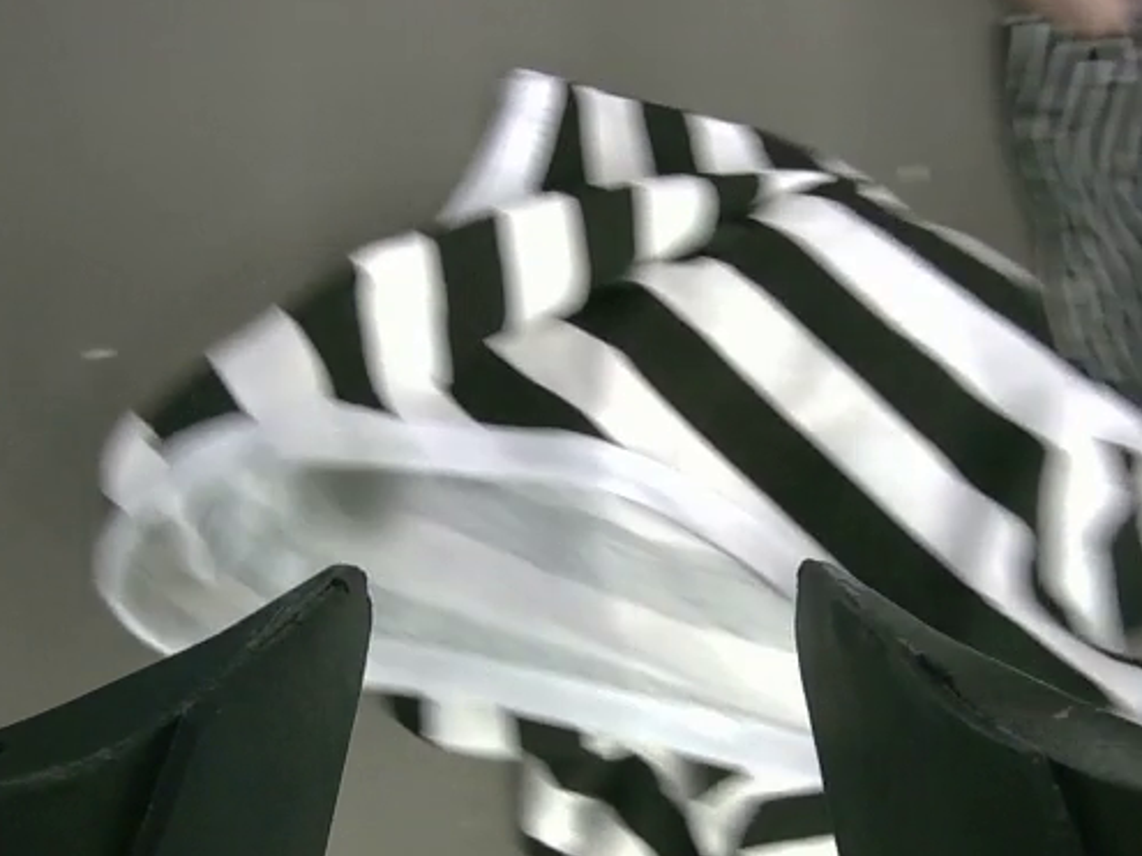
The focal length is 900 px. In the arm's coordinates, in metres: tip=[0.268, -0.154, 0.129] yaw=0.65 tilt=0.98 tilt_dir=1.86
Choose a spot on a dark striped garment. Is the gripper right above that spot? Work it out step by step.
Dark striped garment: pixel (670, 289)
Spot straight below the gripper: (442, 556)
Offset right in the image ≈ 0.060 m
Offset up in the image ≈ 0.067 m
Image right, in the arm's axes = (cos(yaw), sin(yaw)) = (cos(0.65), sin(0.65)) = (0.796, 0.605)
Image up, in the arm's axes = (-sin(yaw), cos(yaw)) = (-0.605, 0.796)
Move = offset right · image right + offset up · image up = 0.060 · (0.796, 0.605) + 0.067 · (-0.605, 0.796) = (0.007, 0.090) m
New position = tip + move = (0.268, -0.154) + (0.007, 0.090) = (0.275, -0.064) m
Distance to move = √(0.007² + 0.090²) = 0.090 m
Lined up (within 0.02 m)? 0.090 ≥ 0.02, so no
